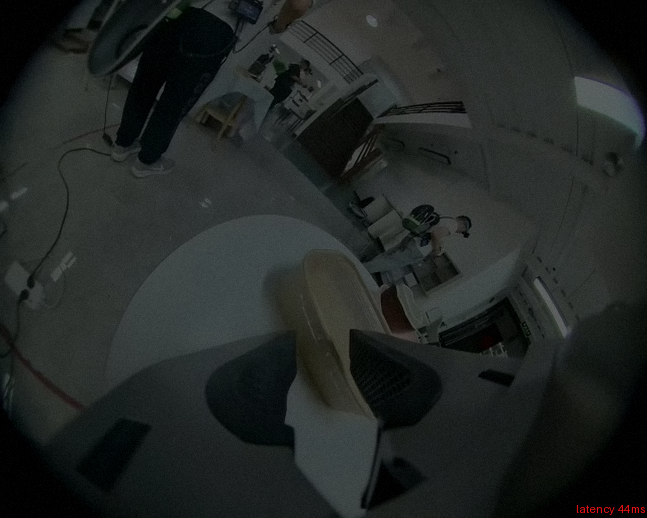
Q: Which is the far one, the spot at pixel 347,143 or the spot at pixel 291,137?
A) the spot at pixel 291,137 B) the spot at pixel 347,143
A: B)
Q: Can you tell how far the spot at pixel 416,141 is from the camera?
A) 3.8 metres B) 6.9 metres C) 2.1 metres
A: A)
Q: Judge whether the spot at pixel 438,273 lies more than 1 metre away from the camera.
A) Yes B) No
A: A)
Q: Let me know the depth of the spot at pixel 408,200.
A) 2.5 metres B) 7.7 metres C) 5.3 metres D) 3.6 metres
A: D)
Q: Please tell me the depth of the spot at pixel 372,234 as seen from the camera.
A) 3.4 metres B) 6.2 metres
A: A)
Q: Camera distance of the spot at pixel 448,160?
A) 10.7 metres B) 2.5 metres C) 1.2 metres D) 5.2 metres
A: B)
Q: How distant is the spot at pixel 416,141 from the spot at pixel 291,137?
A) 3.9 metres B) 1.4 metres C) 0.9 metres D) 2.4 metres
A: A)
